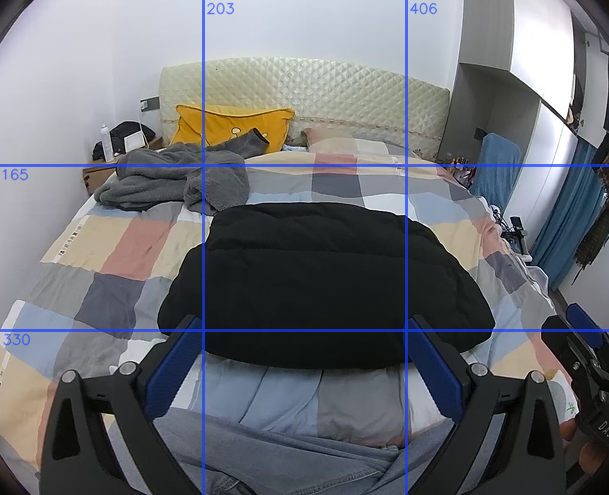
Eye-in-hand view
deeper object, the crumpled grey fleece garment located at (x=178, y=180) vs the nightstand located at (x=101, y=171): The nightstand.
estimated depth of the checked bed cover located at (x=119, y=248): 53.3 cm.
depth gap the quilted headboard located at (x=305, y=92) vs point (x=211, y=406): 84.8 cm.
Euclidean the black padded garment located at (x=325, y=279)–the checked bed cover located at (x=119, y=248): 57.6 cm.
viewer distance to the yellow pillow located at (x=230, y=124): 108.9 cm.
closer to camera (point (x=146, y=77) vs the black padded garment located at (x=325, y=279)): The black padded garment located at (x=325, y=279).
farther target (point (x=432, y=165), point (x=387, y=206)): Point (x=432, y=165).
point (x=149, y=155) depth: 74.9 cm.
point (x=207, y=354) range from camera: 34.6 cm.
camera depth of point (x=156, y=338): 35.6 cm.
